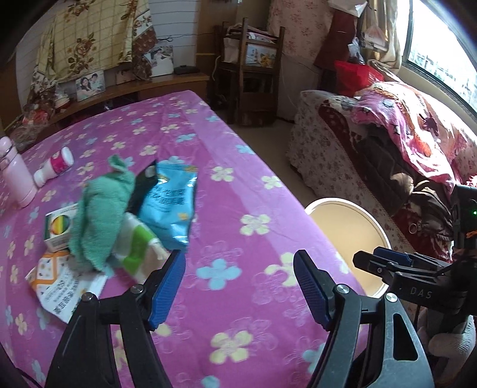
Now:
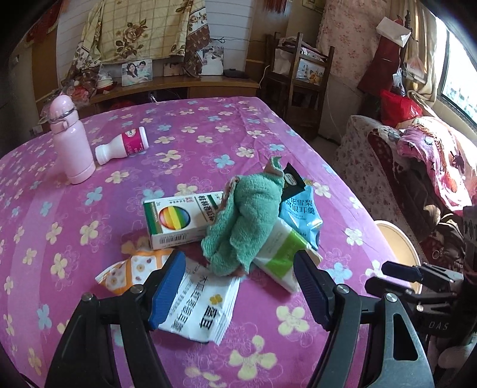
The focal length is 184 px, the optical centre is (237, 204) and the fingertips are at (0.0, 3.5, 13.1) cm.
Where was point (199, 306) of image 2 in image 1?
[75, 296]
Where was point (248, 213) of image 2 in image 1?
[87, 214]
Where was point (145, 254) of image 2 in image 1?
[47, 256]
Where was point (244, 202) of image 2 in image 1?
[87, 204]
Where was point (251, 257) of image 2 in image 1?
[100, 254]
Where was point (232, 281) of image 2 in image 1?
[96, 277]
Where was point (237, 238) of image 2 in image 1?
[84, 237]
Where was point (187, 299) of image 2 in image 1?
[68, 291]
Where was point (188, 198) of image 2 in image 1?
[74, 206]
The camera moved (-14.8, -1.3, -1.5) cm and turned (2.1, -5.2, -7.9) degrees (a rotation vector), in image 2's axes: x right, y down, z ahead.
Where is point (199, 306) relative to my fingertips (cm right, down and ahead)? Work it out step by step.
Match in image 1: (75, 296)
Lens distortion: too large to triangulate
Depth ≈ 15.2 cm
Right of the camera ≈ -3.6 cm
Down from the camera ≈ 9.5 cm
From the fingertips = (right, down, depth) - fingertips = (-3.6, 9.5, 15.2) - (0.0, 3.5, 13.1) = (-3.6, 6.0, 2.1) cm
Between the fingers? no
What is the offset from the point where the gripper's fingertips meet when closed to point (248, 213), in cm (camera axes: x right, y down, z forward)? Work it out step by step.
Match in image 1: (87, 214)
Lens distortion: too large to triangulate
Depth ≈ 16.7 cm
Right of the camera ≈ 0.9 cm
Down from the camera ≈ 0.7 cm
From the fingertips = (right, down, depth) - fingertips = (0.9, 0.7, 16.7) - (0.0, 3.5, 13.1) = (0.9, -2.8, 3.6) cm
Between the fingers? no
